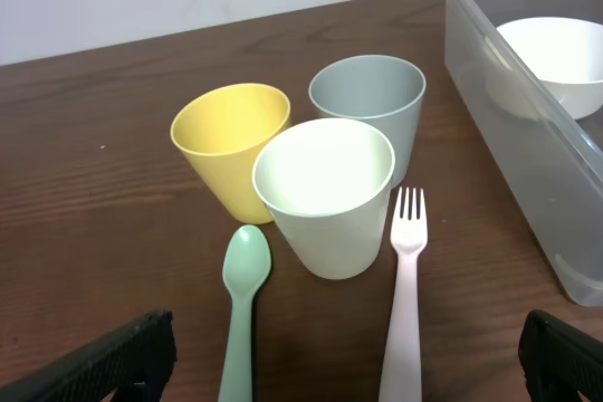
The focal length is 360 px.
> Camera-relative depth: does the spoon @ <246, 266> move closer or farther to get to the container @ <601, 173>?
closer
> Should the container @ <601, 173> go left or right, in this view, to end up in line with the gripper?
left
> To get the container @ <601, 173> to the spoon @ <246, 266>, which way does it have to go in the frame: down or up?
down
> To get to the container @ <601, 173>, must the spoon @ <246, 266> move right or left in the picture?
right
